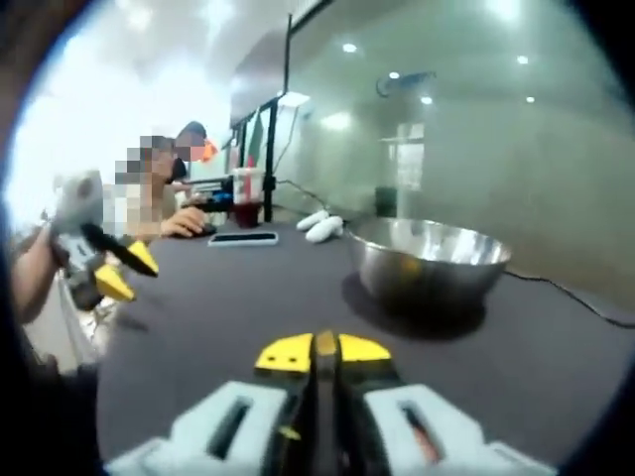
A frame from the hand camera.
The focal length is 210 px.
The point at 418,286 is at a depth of 0.151 m.
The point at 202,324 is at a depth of 0.176 m.
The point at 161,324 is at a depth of 0.158 m.
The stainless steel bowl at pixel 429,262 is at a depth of 0.136 m.
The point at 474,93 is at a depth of 0.344 m.
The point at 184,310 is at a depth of 0.191 m.
